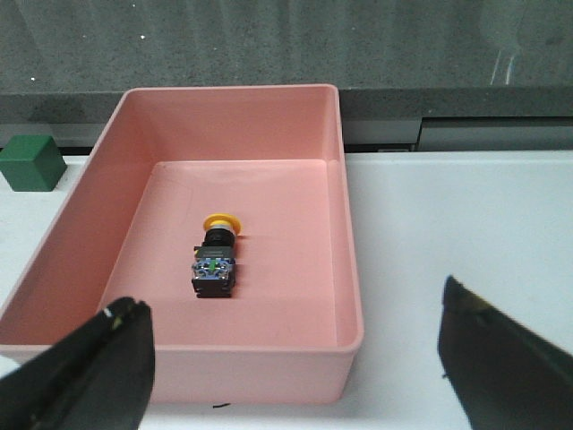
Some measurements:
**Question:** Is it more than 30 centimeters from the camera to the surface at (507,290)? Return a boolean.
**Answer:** true

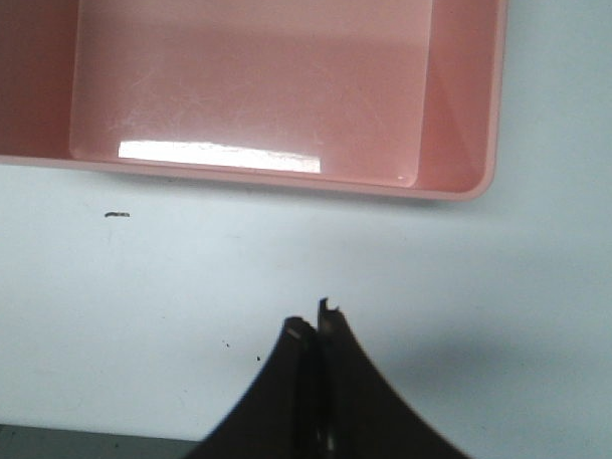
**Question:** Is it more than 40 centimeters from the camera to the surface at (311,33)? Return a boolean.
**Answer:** false

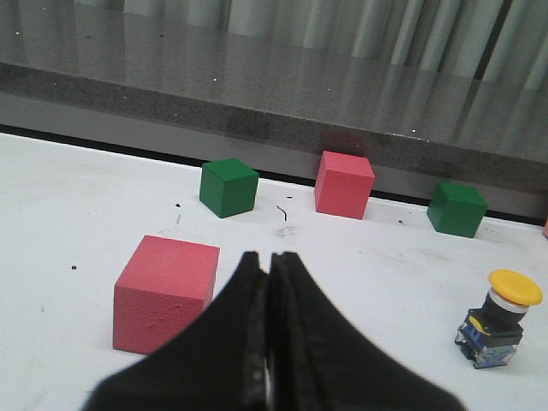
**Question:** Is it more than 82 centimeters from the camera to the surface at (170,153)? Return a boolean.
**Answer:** false

